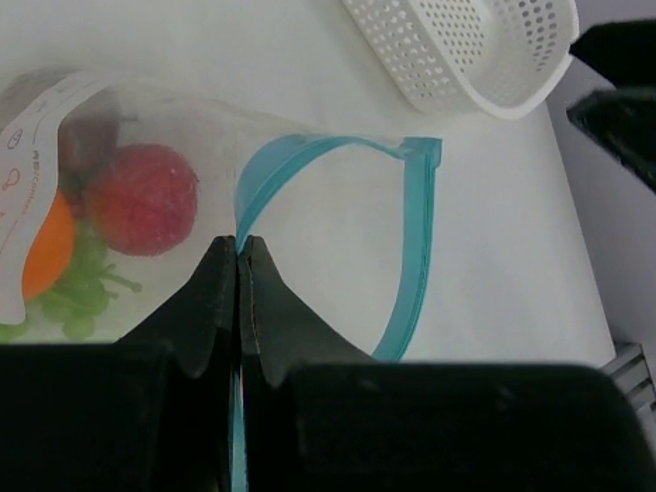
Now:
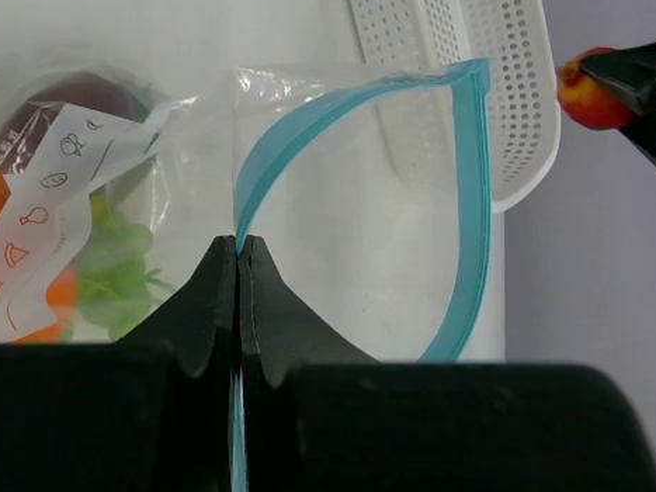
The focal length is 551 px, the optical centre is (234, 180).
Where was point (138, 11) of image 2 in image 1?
[111, 38]
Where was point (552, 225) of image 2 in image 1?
hidden
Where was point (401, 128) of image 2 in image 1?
[399, 63]
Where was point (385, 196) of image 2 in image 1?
[406, 131]
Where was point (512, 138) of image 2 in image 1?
[529, 34]
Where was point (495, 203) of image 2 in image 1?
[515, 107]
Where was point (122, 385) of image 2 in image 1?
on the gripper
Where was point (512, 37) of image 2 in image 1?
out of view
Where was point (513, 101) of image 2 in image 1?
out of view
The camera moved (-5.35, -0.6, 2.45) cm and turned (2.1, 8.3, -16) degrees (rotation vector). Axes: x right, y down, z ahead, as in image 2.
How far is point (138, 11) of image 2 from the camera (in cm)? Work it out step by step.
Match in image 1: (111, 38)
Lens distortion: small
Corrected for the turn = (111, 38) rotated by (-2.1, -8.3, 16) degrees = (70, 14)
Parallax in x = 70 − 138 = -68 px
Pixels from centre = 70 − 234 = -164 px
Depth = (focal length × move right − pixels from centre × move ahead) ÷ parallax = (551 × (-5.35) − (-164) × 2.45) ÷ (-68) = (-2947.85 − (-401.8)) ÷ (-68) = -2546.05 ÷ (-68) = 37.4 cm
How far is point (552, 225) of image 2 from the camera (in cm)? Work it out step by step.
Match in image 1: hidden, so can't triangulate
Depth by eye ≈ 68.7 cm
